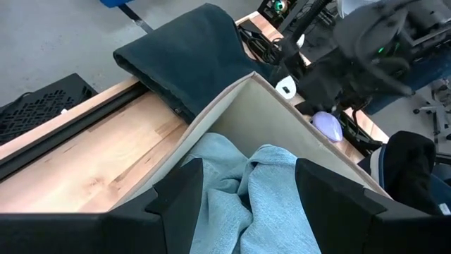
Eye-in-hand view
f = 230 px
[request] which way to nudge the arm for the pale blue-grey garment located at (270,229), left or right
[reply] right
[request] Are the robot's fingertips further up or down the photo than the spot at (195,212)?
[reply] up
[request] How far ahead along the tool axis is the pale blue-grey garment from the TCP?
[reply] 3.0in
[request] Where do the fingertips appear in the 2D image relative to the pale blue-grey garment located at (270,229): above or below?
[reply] above
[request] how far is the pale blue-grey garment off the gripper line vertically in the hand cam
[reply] down: 4.3in
